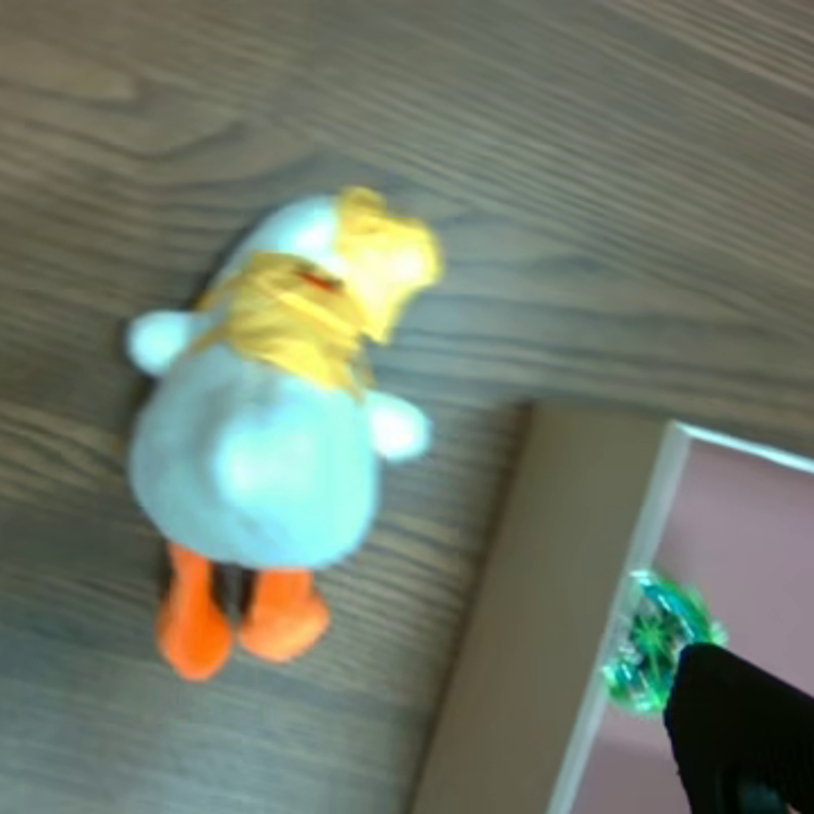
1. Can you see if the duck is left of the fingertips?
yes
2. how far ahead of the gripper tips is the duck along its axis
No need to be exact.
The duck is 11cm ahead.
